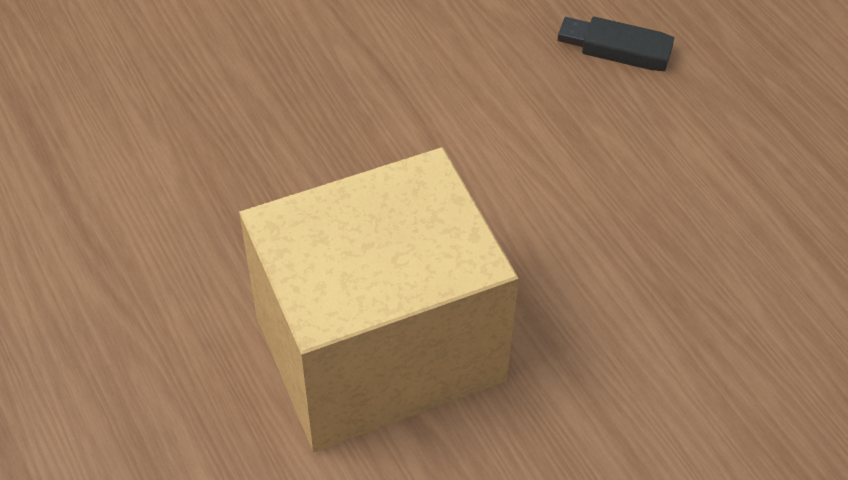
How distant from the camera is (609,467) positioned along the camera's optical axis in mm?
454

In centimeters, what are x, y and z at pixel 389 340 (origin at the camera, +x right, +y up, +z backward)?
(-1.1, -3.2, -41.9)

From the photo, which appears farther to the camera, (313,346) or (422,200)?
(422,200)

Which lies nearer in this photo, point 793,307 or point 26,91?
point 793,307

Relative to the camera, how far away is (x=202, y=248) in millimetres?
509

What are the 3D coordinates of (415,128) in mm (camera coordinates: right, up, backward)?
(-4, 47, -548)

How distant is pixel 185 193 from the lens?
52.6 centimetres

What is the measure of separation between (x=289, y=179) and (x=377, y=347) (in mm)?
133

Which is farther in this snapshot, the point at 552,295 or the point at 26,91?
the point at 26,91

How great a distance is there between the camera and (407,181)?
0.445 meters

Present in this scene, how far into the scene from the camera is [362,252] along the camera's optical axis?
42.7 centimetres

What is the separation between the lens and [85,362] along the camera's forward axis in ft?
1.566

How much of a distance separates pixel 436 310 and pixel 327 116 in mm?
161

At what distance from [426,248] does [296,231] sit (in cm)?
4.4

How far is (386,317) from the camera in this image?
1.350 feet

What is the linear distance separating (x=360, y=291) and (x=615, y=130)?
0.177 metres

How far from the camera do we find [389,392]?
44.5 centimetres
